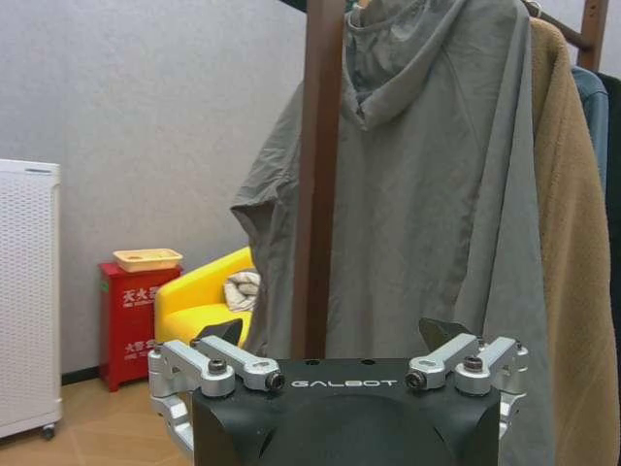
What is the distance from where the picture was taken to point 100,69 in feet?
5.499

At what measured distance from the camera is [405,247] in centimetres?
45.4

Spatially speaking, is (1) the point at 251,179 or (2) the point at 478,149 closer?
(2) the point at 478,149

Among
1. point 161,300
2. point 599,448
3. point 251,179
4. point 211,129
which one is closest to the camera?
point 599,448

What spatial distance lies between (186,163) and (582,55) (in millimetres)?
1680

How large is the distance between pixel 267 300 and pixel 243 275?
3.851ft

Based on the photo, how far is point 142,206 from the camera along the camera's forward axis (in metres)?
1.838

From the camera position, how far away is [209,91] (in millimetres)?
2029

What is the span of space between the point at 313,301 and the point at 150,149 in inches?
65.98

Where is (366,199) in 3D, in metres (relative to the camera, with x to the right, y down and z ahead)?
(0.073, -0.053, 0.522)

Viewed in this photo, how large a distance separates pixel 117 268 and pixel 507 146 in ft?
5.617

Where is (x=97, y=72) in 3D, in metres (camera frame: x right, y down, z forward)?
(-0.948, -0.730, 1.667)

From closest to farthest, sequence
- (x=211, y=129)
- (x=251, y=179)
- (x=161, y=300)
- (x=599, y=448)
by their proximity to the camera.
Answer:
(x=599, y=448)
(x=251, y=179)
(x=161, y=300)
(x=211, y=129)

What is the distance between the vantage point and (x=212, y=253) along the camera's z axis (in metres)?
2.118

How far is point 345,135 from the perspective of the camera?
21.47 inches

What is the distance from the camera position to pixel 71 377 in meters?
1.738

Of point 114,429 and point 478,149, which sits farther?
point 114,429

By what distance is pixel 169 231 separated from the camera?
1940 mm

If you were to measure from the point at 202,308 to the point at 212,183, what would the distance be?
70.8 cm

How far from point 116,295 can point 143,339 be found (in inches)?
9.69

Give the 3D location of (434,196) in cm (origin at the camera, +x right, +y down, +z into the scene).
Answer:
(13.6, -4.7, 42.8)

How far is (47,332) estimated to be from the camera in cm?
134.5

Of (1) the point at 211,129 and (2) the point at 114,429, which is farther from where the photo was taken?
(1) the point at 211,129
